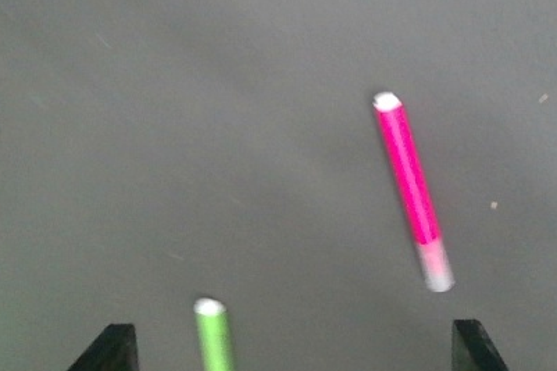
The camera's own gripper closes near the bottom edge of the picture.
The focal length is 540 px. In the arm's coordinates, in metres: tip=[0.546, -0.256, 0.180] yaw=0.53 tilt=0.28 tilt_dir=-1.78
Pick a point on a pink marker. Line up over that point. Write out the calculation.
Pink marker: pixel (389, 109)
Spot straight below the gripper: (369, 167)
Offset right in the picture: about 0.013 m
Offset up in the picture: about 0.040 m
Picture right, in the arm's axes = (cos(yaw), sin(yaw)) = (cos(0.53), sin(0.53)) = (0.863, 0.506)
Picture up, in the arm's axes = (-sin(yaw), cos(yaw)) = (-0.506, 0.863)
Move = offset right * picture right + offset up * picture up = 0.013 * (0.863, 0.506) + 0.040 * (-0.506, 0.863) = (-0.009, 0.041) m
Goal = tip + move = (0.546, -0.256) + (-0.009, 0.041) = (0.537, -0.215) m
Distance to move = sqrt((-0.009)^2 + 0.041^2) = 0.042 m
Lined up to begin with (within 0.02 m)? 0.042 >= 0.02, so no
